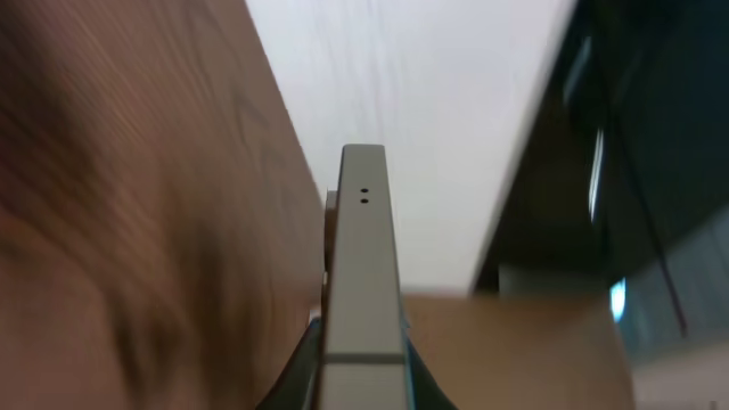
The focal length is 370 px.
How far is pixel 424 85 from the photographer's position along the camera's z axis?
1.709ft

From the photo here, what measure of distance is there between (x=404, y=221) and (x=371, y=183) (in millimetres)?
717

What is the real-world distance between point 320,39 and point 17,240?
0.388m

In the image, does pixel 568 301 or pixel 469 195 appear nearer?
pixel 469 195

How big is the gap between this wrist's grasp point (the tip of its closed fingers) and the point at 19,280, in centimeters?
22.1

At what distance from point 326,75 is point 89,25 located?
1.049ft

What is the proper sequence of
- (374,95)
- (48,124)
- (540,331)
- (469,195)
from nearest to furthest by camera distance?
(48,124)
(374,95)
(469,195)
(540,331)

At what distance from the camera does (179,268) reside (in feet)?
1.116

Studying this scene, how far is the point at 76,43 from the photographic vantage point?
0.755ft

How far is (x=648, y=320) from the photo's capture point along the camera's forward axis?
8.659ft

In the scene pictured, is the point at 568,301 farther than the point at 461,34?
Yes

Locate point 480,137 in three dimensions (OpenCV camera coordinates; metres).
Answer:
(0.179, -0.109, 0.588)

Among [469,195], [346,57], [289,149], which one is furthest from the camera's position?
[469,195]

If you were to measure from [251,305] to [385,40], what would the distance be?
389 mm

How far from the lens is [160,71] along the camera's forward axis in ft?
0.997

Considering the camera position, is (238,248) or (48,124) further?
(238,248)

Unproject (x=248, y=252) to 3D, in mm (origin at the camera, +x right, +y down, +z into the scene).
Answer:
(-154, 61, 482)

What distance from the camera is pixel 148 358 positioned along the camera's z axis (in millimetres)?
306

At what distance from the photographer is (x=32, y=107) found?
206 mm

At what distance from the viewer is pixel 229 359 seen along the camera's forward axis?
44.1 cm

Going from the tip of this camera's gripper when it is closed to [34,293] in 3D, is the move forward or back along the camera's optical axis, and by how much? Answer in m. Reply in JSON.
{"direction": "forward", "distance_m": 0.117}

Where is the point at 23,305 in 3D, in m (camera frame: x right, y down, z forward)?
(-0.194, 0.056, 0.206)

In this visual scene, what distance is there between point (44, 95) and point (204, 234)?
192 mm

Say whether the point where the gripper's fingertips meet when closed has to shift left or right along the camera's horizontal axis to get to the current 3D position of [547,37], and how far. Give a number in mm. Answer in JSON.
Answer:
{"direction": "right", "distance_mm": 218}

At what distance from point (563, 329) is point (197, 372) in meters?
0.971

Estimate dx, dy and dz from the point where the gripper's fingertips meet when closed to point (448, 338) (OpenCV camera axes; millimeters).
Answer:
(228, 340, 941)

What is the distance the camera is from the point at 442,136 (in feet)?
1.954
